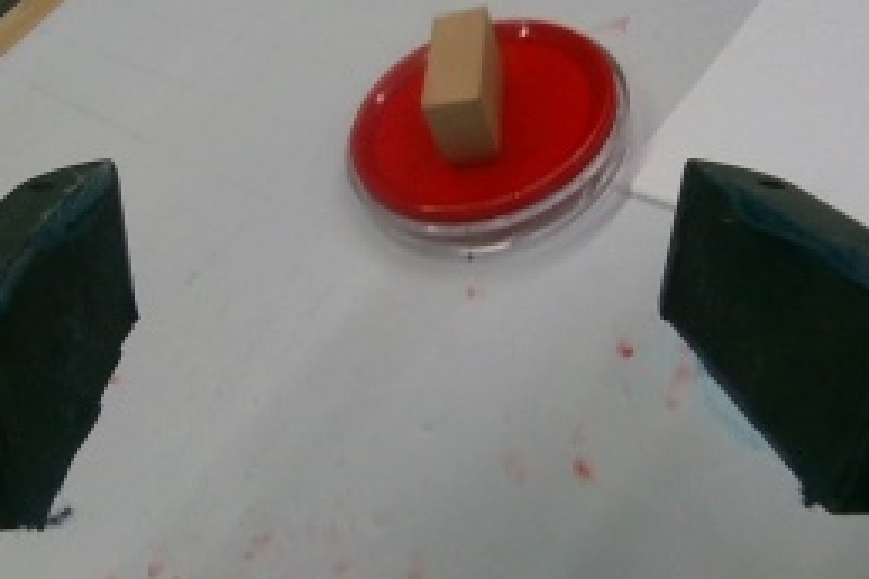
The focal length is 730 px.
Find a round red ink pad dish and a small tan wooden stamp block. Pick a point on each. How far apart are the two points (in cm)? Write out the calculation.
Round red ink pad dish: at (557, 106), depth: about 19.8 cm
Small tan wooden stamp block: at (463, 85), depth: about 17.9 cm
Gap across the image: about 2.8 cm
Depth gap = 19.8 - 17.9 = 1.9 cm
Distance = sqrt(gap across the image^2 + depth gap^2) = sqrt(2.8^2 + 1.9^2) = 3.4 cm
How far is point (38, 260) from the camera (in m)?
0.08
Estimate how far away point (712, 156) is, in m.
0.18
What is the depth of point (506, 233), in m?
0.19
